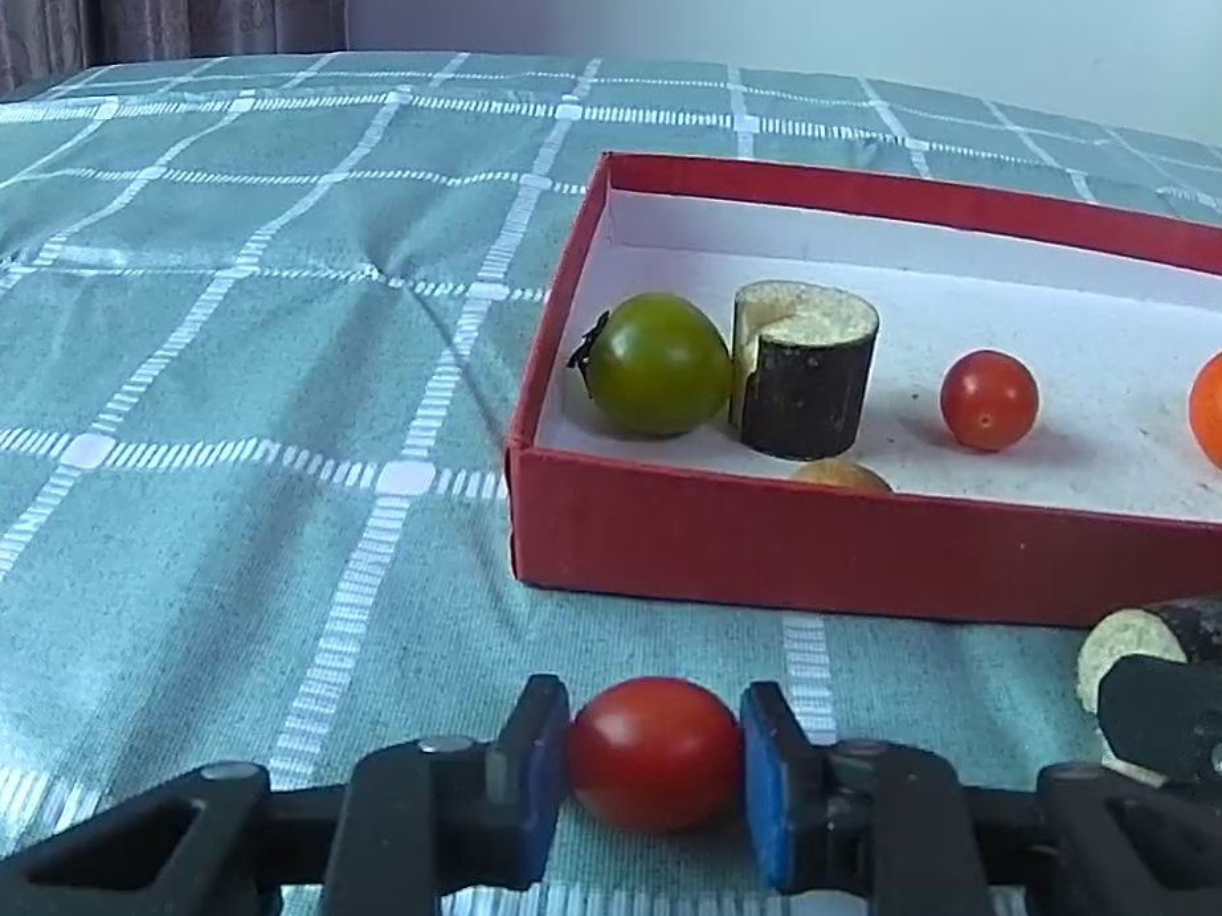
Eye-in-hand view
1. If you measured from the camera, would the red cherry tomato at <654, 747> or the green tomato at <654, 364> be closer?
red cherry tomato
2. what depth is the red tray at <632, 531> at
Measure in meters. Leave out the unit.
0.191
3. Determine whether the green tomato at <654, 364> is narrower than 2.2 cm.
no
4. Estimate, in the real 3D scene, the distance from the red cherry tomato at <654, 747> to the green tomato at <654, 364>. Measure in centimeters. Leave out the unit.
11.5
